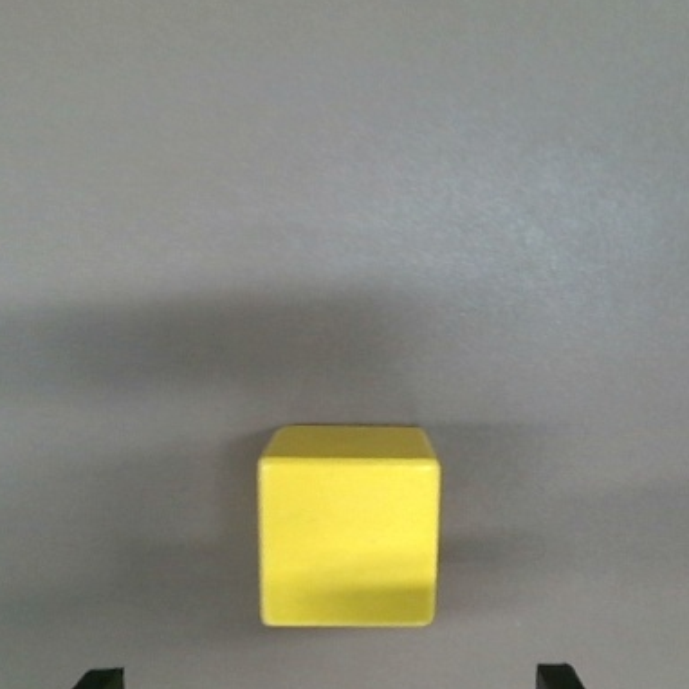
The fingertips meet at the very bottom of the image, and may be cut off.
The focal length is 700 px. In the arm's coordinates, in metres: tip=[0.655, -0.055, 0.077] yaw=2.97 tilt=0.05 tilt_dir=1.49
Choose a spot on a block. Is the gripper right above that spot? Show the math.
Block: at (347, 525)
Going straight down, the gripper lands at: (338, 612)
Error right in the picture ≈ 0.003 m
Error up in the picture ≈ 0.026 m
Picture right, in the arm's axes = (cos(yaw), sin(yaw)) = (cos(2.97), sin(2.97)) = (-0.985, 0.171)
Picture up, in the arm's axes = (-sin(yaw), cos(yaw)) = (-0.171, -0.985)
Move = error right · picture right + error up · picture up = 0.003 · (-0.985, 0.171) + 0.026 · (-0.171, -0.985) = (-0.007, -0.025) m
Target = tip + move = (0.655, -0.055) + (-0.007, -0.025) = (0.648, -0.080) m
Length of the move = √((-0.007)² + (-0.025)²) = 0.026 m
Lined up (within 0.02 m)? 0.026 ≥ 0.02, so no
